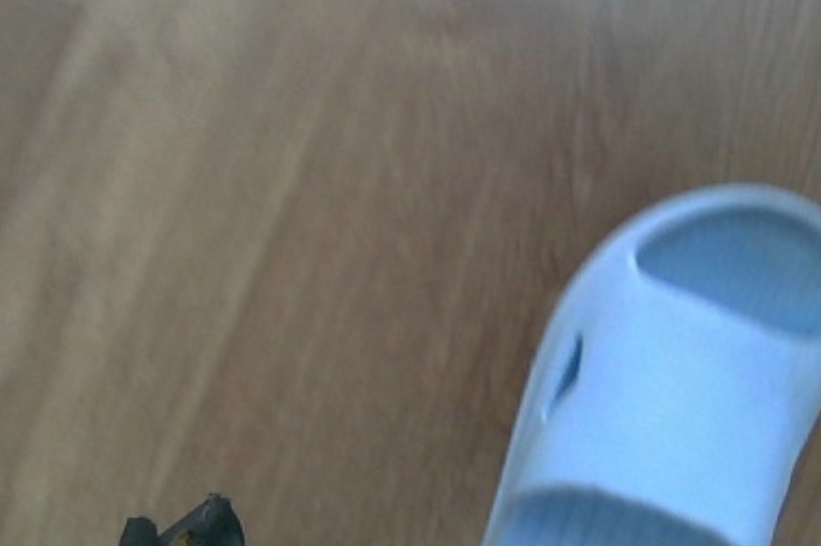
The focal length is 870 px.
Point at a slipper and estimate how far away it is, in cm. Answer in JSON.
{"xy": [682, 370], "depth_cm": 29.3}
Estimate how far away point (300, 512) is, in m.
0.34
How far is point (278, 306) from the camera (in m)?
0.33
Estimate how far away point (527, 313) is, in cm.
33.1
